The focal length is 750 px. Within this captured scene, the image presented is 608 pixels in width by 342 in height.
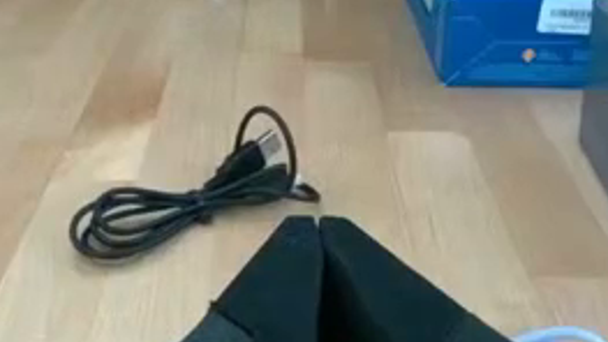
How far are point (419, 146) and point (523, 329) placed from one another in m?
0.147

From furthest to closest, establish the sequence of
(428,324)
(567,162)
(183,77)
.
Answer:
(183,77), (567,162), (428,324)

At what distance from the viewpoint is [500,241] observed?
0.381 metres

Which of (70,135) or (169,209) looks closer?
(169,209)

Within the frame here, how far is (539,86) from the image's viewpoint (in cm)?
51.7

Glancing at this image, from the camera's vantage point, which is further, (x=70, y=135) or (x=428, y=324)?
(x=70, y=135)

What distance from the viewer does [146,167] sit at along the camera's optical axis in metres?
0.422

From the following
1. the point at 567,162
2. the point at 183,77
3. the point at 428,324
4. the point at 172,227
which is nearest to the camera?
the point at 428,324

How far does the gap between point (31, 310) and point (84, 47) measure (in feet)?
0.941

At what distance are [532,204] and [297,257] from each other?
13.45 inches

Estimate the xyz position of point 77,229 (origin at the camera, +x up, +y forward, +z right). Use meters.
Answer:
(-0.029, 0.363, -0.112)

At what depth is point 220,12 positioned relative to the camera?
62.0 cm

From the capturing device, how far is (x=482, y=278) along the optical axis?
358 mm

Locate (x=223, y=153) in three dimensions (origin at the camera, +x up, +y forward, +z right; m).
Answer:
(0.011, 0.437, -0.048)

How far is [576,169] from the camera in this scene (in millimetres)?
437

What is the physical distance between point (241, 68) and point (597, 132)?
9.40 inches

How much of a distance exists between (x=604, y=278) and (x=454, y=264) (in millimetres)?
69

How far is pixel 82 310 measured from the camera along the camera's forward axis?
1.067 ft

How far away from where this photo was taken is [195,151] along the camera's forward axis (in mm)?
438

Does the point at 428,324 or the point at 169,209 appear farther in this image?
the point at 169,209

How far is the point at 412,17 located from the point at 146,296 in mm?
377

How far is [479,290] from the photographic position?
352mm

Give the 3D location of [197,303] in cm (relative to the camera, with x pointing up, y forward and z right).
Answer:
(-5.8, 33.3, -4.8)
